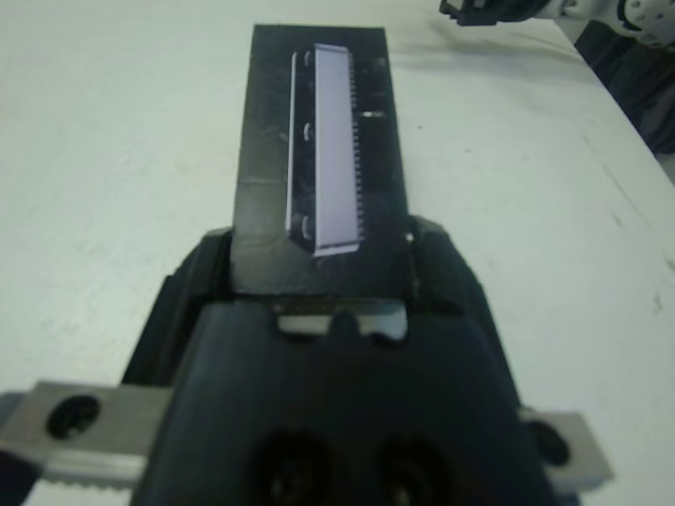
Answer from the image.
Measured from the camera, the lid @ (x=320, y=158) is 4.2 in away.
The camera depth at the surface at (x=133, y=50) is 7.1 in.
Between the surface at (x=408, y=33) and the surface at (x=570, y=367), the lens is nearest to the surface at (x=570, y=367).
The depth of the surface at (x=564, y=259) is 5.9 in.
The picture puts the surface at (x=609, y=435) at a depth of 4.2 in.
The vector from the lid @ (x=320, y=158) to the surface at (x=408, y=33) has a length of 8.8 in.
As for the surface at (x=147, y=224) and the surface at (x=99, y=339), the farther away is the surface at (x=147, y=224).
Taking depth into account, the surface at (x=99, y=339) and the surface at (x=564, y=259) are 7.6 in apart.
